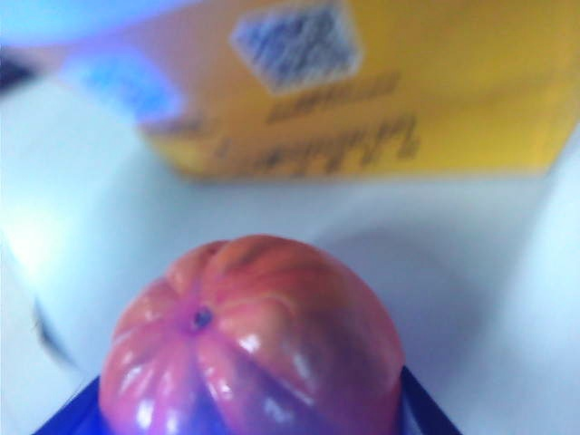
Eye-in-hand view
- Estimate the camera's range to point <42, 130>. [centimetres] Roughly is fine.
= 25
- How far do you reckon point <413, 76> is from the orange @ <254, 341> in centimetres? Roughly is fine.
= 7
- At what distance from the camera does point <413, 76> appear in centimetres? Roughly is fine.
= 9
